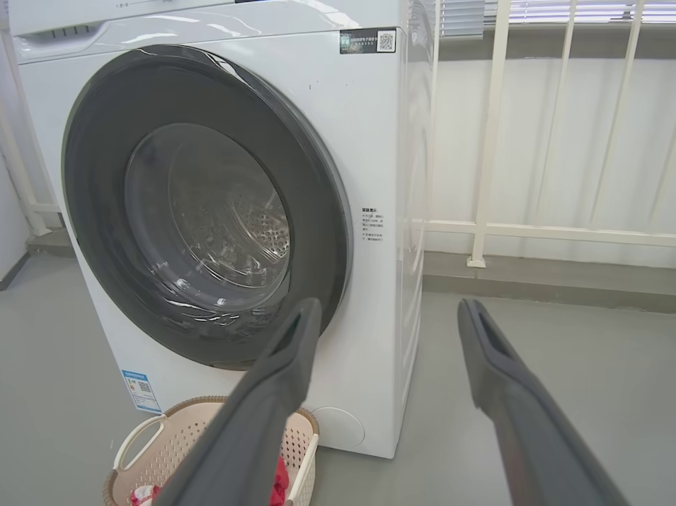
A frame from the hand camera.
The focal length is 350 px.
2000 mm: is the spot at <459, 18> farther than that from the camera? no
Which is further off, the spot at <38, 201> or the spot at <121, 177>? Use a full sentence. Between the spot at <38, 201> and the spot at <121, 177>, the more distant from the lens is the spot at <38, 201>.
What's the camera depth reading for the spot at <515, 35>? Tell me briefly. The scene depth at the spot at <515, 35> is 1054 mm.
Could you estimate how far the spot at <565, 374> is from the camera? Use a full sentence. Looking through the camera, the spot at <565, 374> is about 809 mm away.
